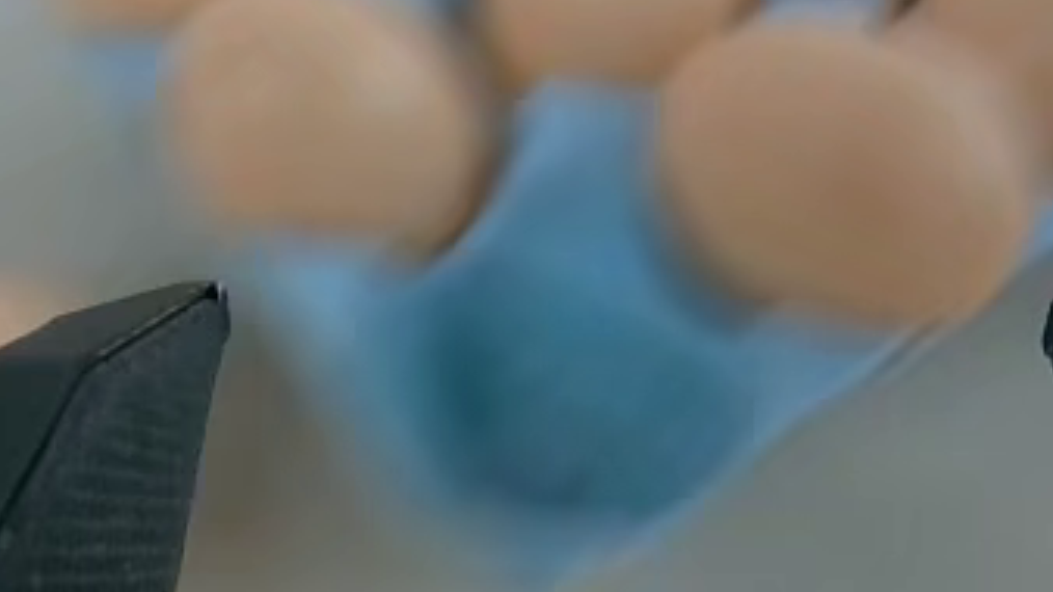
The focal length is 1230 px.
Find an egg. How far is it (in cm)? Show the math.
Pixel: (842, 169)
Endpoints: (656, 141), (1033, 207)
Span in the image = sqrt((1033 - 656)**2 + (207 - 141)**2) = 383 px
Real span ~ 4.6 cm
Depth = focal length * real span / span in the image = 1230 * 4.6 / 383 = 14.8 cm
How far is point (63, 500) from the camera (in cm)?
6.9
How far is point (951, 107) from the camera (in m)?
0.144
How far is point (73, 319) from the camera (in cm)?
8.8
